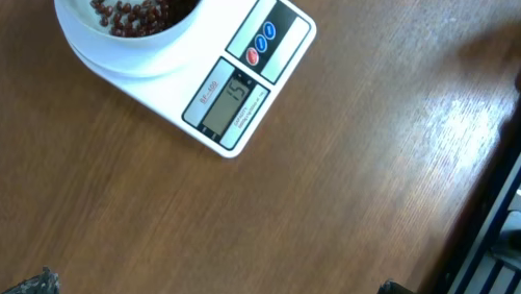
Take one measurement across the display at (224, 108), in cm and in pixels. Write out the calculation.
Physical size ≈ 5.2 cm
Edge pixels: (210, 130), (241, 83)
Apparent size = √((241 − 210)² + (130 − 83)²) = 56 px
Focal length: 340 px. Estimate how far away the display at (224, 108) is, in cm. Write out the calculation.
Distance = focal length × physical size ÷ apparent size = 340 × 5.2 ÷ 56 = 31.6 cm
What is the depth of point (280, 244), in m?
0.321
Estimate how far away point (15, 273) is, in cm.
31.5
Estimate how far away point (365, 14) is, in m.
0.332
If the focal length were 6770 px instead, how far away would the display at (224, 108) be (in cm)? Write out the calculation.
Distance = focal length × physical size ÷ apparent size = 6770 × 5.2 ÷ 56 = 628.6 cm
